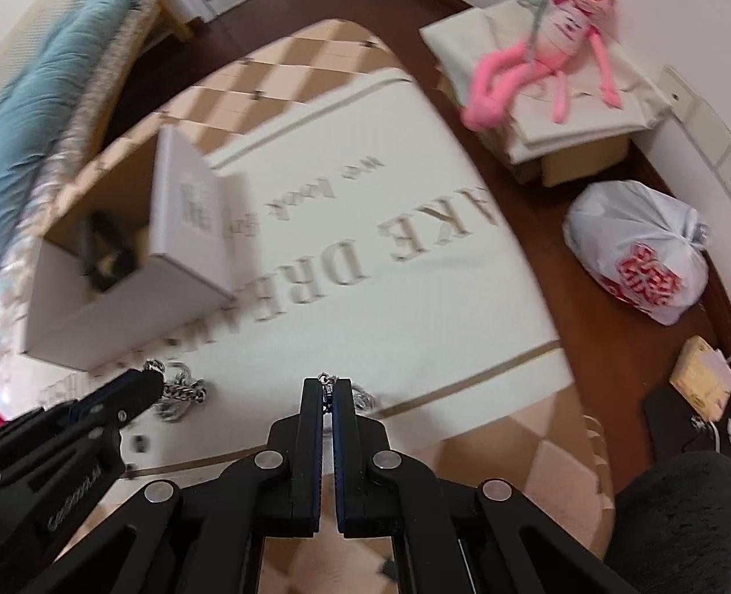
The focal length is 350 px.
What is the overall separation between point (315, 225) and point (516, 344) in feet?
0.452

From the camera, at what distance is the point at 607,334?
1.740ft

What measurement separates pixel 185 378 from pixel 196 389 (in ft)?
0.051

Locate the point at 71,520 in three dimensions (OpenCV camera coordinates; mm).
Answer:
(-87, 70, 63)

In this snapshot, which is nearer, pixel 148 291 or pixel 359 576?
pixel 359 576

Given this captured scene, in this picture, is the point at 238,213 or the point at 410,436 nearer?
the point at 410,436

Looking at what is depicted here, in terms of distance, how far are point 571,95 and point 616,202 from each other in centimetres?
20.9

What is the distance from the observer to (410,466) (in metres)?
0.077

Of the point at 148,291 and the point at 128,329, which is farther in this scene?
the point at 128,329

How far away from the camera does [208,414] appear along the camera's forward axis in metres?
0.195

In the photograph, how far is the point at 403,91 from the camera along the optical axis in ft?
0.797

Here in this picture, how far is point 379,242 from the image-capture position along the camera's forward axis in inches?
8.02

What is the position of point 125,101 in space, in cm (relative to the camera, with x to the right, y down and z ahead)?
(-129.5, -110.4, 140.6)

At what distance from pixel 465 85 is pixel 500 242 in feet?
1.830

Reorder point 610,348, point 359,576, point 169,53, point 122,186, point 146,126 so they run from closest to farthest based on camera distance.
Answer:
point 359,576 → point 122,186 → point 146,126 → point 610,348 → point 169,53

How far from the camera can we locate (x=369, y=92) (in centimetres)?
25.1

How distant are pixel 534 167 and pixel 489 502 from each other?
2.162ft

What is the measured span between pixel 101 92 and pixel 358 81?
0.843 meters

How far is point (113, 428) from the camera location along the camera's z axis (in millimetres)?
108

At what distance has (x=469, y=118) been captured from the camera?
0.507 meters

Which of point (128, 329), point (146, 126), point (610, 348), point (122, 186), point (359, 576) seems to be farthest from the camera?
point (610, 348)

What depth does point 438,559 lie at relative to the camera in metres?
0.049

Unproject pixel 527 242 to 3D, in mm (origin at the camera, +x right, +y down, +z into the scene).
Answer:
(313, -102, 628)
